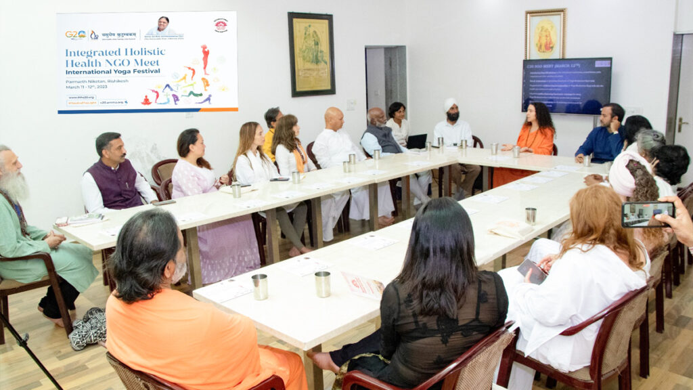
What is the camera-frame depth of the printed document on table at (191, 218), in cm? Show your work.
Edge pixels: (175, 218), (204, 216)
True span parallel to the image plane ≈ 19.9 cm
Span in the image = √((204 - 175)² + (218 - 216)²) = 29 px
Focal length ≈ 560 px
Depth = focal length × true span / span in the image = 560 × 19.9 / 29 = 384.3 cm
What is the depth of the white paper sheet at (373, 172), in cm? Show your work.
Edge pixels: (358, 172), (385, 172)
True span parallel to the image plane ≈ 25.4 cm
Span in the image = 385 - 358 = 27 px
Depth = focal length × true span / span in the image = 560 × 25.4 / 27 = 526.8 cm
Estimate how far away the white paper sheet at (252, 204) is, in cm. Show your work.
Edge pixels: (234, 202), (265, 205)
True span parallel to the image plane ≈ 22.7 cm
Span in the image = √((265 - 234)² + (205 - 202)²) = 31 px
Depth = focal length × true span / span in the image = 560 × 22.7 / 31 = 410.1 cm
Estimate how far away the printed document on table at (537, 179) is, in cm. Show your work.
Edge pixels: (523, 178), (551, 180)
True span parallel to the image plane ≈ 23.6 cm
Span in the image = √((551 - 523)² + (180 - 178)²) = 28 px
Depth = focal length × true span / span in the image = 560 × 23.6 / 28 = 472.0 cm
